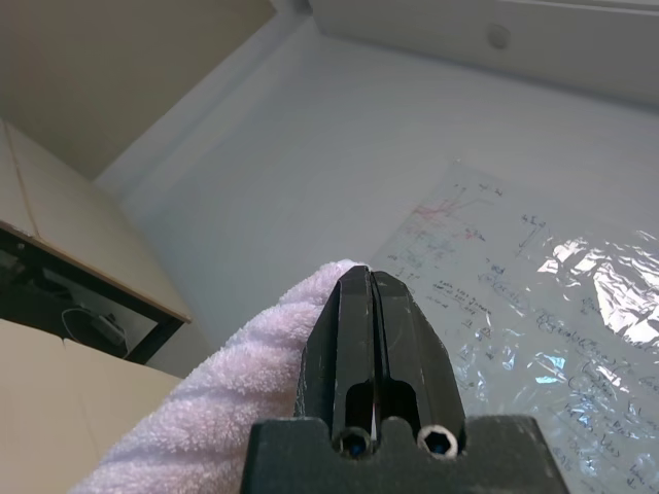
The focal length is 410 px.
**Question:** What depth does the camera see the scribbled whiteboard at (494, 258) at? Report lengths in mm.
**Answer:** 1166 mm

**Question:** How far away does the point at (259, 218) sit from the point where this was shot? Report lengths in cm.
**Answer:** 169.6 cm

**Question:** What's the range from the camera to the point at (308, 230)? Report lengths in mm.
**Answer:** 1547 mm

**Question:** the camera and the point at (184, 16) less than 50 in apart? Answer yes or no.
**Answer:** no

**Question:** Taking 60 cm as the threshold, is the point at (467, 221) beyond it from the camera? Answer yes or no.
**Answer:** yes

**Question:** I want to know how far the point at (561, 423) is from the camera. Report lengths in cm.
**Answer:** 91.4 cm

